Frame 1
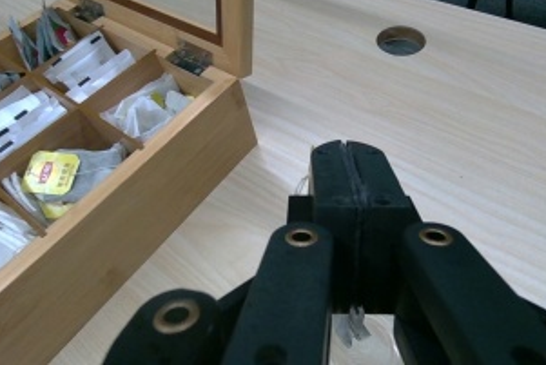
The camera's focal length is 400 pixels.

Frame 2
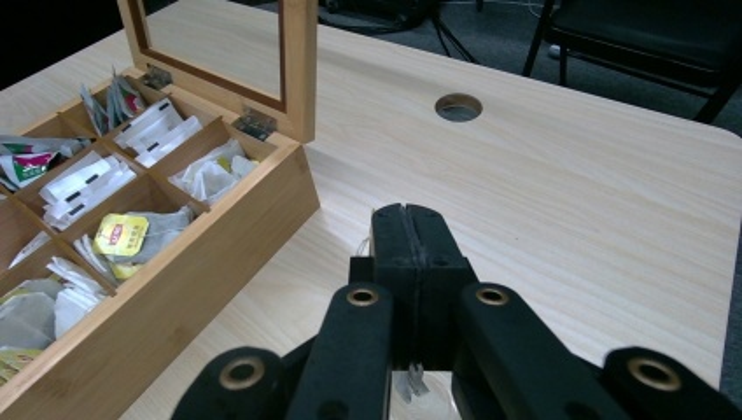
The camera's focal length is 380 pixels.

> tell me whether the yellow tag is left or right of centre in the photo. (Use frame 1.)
left
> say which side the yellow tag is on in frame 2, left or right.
left
